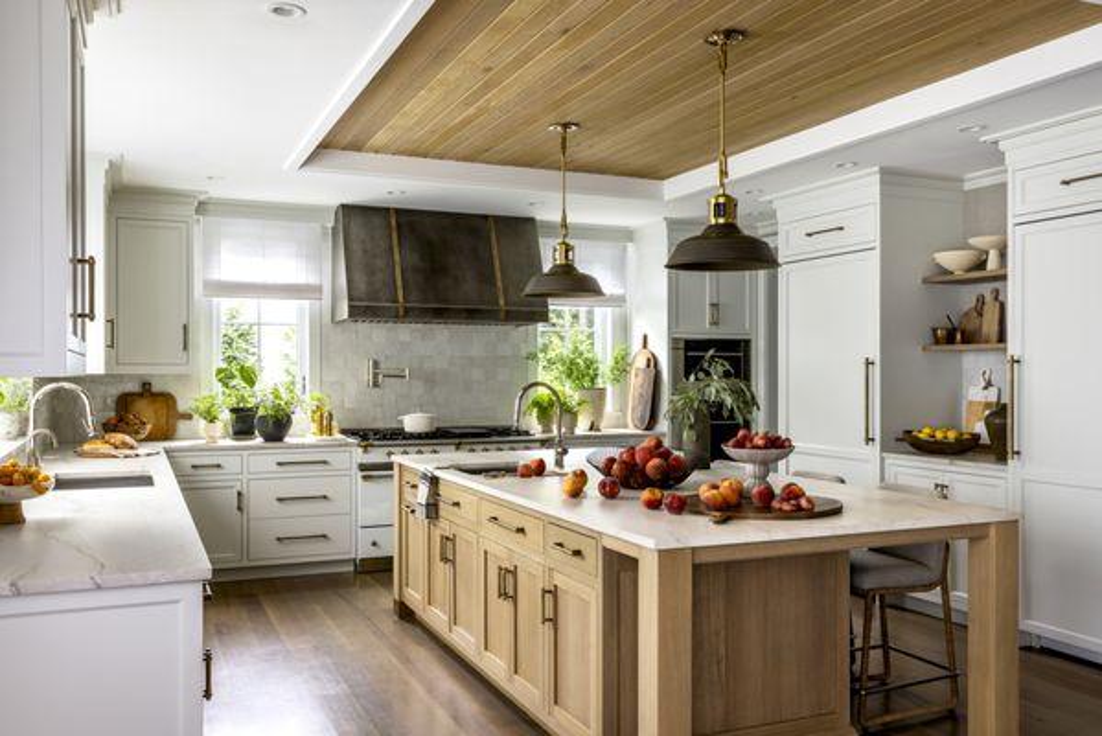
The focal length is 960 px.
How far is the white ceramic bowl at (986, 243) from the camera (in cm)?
533.6
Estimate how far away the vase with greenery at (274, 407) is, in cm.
638.7
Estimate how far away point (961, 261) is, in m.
5.504
